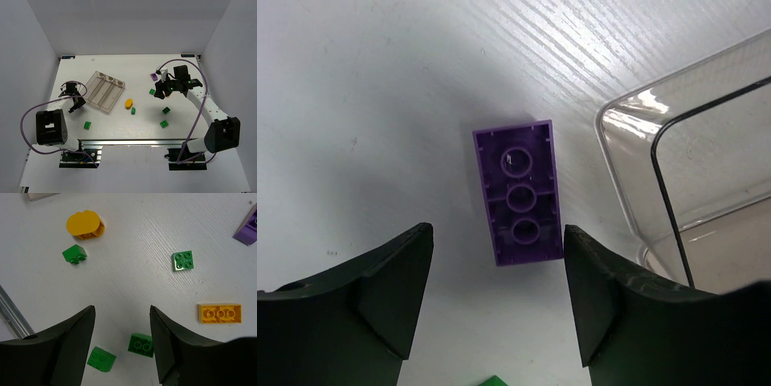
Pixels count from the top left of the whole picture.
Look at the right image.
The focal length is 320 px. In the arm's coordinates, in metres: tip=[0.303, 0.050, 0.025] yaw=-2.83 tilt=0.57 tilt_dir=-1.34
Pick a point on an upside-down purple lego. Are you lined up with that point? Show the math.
Upside-down purple lego: at (517, 193)
Where the gripper would land: (496, 231)
Gap right in the picture ≈ 0.010 m
Gap up in the picture ≈ 0.020 m
Picture right, in the arm's axes = (cos(yaw), sin(yaw)) = (cos(-2.83), sin(-2.83)) = (-0.952, -0.307)
Picture up, in the arm's axes = (-sin(yaw), cos(yaw)) = (0.307, -0.952)
Move = gap right * picture right + gap up * picture up = 0.010 * (-0.952, -0.307) + 0.020 * (0.307, -0.952) = (-0.003, -0.022) m
New position = tip + move = (0.303, 0.050) + (-0.003, -0.022) = (0.300, 0.028) m
Length of the move = sqrt((-0.003)^2 + (-0.022)^2) = 0.022 m
Lined up (within 0.02 m)? 0.022 >= 0.02, so no
